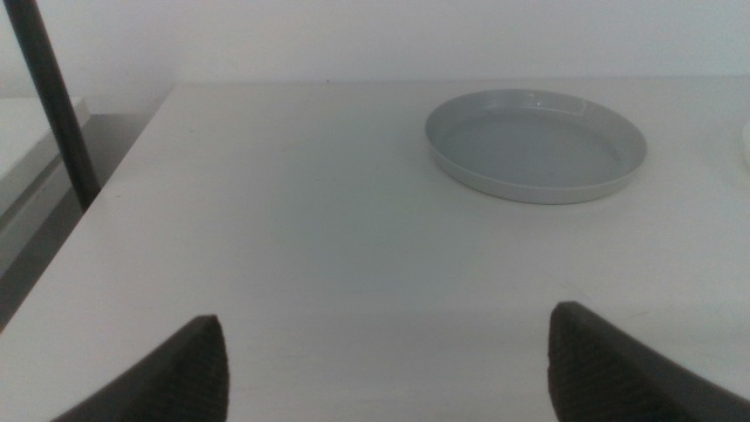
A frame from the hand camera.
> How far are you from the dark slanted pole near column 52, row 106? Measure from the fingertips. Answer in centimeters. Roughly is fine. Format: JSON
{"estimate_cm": 39}
